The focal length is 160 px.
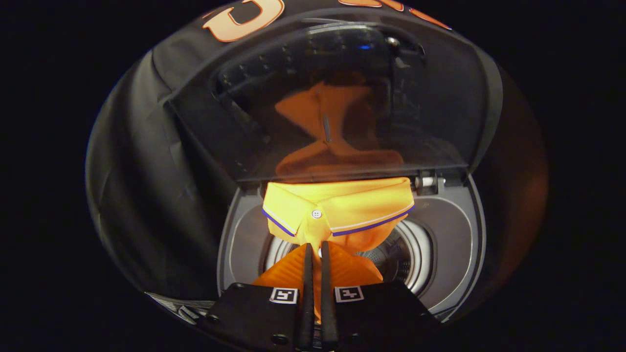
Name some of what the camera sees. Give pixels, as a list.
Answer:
- lid hinge (428, 182)
- orange polo shirt (342, 214)
- grey top-loading washing machine (455, 235)

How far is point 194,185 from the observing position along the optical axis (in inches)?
18.45

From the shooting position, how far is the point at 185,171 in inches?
17.05
